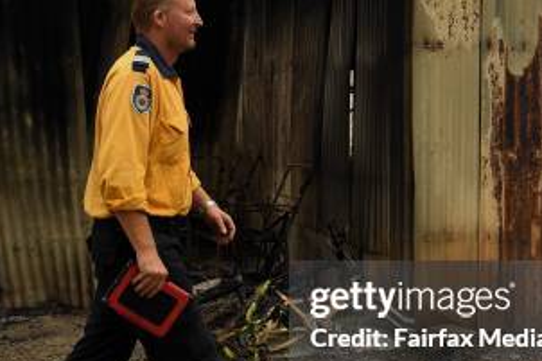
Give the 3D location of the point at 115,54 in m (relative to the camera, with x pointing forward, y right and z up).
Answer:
(7.51, -1.23, 1.00)

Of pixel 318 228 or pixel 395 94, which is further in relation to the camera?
pixel 318 228

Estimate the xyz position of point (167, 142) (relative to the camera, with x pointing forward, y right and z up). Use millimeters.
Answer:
(3230, -351, 128)

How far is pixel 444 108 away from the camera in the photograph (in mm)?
5840

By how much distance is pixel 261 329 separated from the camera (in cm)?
582

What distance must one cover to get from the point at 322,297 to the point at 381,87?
147cm

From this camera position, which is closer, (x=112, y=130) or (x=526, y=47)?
(x=112, y=130)

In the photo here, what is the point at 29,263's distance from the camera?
23.1 feet

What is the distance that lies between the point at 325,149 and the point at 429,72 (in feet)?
6.99

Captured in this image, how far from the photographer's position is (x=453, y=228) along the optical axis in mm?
5900

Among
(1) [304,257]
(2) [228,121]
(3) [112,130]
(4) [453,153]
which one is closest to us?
(3) [112,130]

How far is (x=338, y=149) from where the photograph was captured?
7.50m

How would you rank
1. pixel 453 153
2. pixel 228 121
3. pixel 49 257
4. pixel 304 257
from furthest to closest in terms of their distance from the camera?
pixel 228 121 → pixel 304 257 → pixel 49 257 → pixel 453 153

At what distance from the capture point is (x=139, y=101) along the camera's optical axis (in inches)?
122

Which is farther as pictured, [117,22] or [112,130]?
[117,22]

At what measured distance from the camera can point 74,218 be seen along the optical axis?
7170mm

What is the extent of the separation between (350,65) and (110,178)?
4360mm

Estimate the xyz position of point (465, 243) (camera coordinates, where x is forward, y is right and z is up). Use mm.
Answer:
(5921, 1176, -382)

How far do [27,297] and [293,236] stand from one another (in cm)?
271

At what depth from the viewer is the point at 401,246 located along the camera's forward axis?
603 cm

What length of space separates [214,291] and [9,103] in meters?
2.18

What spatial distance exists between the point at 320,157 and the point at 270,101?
1606mm

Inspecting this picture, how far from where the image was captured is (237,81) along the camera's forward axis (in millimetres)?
10215
